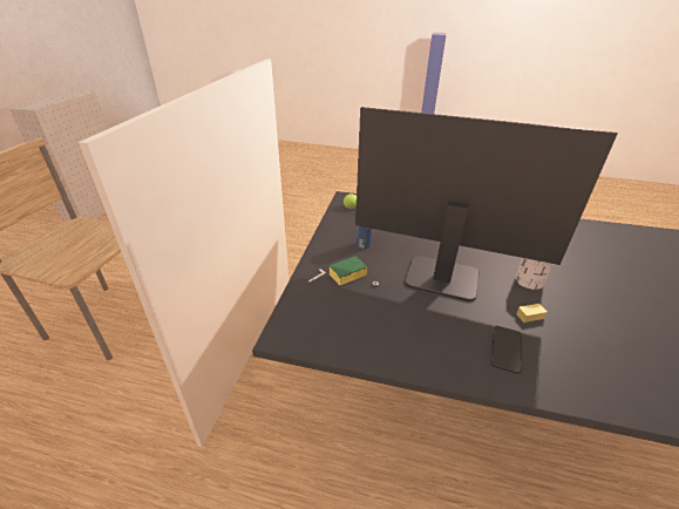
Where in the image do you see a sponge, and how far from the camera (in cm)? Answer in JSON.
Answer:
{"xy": [347, 270], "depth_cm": 122.5}

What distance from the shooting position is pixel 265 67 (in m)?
1.467

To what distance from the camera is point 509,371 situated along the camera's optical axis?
3.165 feet

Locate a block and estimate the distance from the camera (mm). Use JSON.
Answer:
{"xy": [531, 312], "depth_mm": 1098}

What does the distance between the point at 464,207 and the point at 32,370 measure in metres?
1.920

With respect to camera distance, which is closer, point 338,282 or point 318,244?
point 338,282

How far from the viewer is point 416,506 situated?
1.267m

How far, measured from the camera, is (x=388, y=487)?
1311mm

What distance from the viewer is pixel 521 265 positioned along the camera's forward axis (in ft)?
3.986

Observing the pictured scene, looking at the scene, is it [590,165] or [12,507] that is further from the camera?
[12,507]

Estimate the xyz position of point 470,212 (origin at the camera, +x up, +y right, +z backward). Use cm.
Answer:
(11.9, 37.3, -109.8)

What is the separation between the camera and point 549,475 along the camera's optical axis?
1356 millimetres

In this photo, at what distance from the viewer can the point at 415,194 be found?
112.3 centimetres

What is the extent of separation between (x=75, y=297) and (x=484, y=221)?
5.014ft

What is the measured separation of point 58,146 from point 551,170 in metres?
2.701

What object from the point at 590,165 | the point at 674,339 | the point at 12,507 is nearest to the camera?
the point at 590,165

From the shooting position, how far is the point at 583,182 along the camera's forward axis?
0.956m

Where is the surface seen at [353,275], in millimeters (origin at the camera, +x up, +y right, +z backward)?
(-65, 45, -1228)

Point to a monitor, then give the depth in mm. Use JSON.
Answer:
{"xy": [474, 188], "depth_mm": 1055}

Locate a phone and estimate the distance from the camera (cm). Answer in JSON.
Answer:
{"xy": [507, 350], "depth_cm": 101.2}

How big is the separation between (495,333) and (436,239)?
31.6 centimetres
